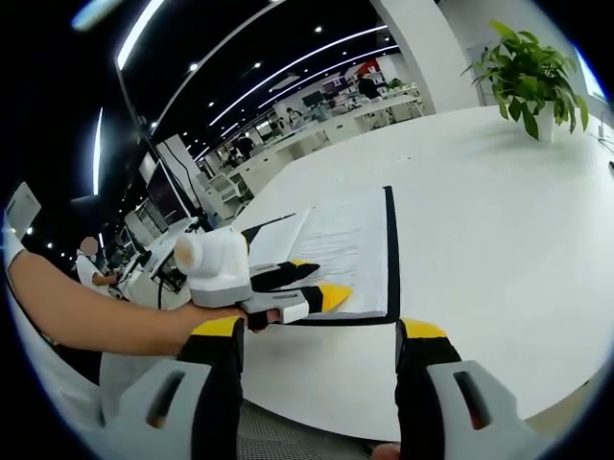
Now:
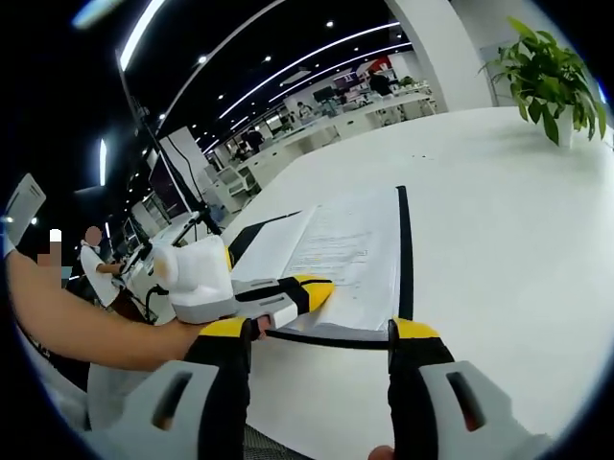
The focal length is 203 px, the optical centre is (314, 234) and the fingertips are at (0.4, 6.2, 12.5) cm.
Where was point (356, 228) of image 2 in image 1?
[347, 225]
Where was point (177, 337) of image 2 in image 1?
[192, 321]
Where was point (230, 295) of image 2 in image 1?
[248, 281]
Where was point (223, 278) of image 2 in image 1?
[242, 264]
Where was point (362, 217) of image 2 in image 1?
[352, 215]
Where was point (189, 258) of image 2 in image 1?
[213, 244]
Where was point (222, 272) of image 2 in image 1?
[241, 259]
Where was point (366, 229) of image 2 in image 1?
[357, 226]
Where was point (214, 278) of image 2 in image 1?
[234, 264]
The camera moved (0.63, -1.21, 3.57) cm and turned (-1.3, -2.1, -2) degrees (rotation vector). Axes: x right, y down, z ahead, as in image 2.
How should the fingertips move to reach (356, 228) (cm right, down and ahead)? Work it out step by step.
In image 1: (347, 225)
Lens distortion: small
With the camera's turn undone = (347, 225) rotated by (1.3, 2.1, 2) degrees = (355, 222)
Shift in y = 222 - 228 = -6 px, too small to triangulate
Depth ~ 33.3 cm
Right of the camera = (x - centre x) * depth / focal length = (356 - 314) * 33.3 / 203 = 6.9 cm
Down from the camera = (y - centre y) * depth / focal length = (228 - 234) * 33.3 / 203 = -1.0 cm
Offset = (right, down, depth) - fingertips = (6.9, -1.0, 33.3) - (0.4, 6.2, 12.5) = (6.5, -7.2, 20.8) cm
Would the fingertips close on that exact spot? no
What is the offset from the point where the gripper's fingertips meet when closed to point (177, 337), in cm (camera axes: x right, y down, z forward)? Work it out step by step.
In image 1: (192, 321)
Lens distortion: too large to triangulate
Depth ~ 14.7 cm
Right of the camera ~ -13.7 cm
Down from the camera ~ 10.3 cm
Offset = (right, down, depth) - fingertips = (-13.7, 10.3, 14.7) - (0.4, 6.2, 12.5) = (-14.1, 4.1, 2.2) cm
Would the fingertips close on that exact spot? no
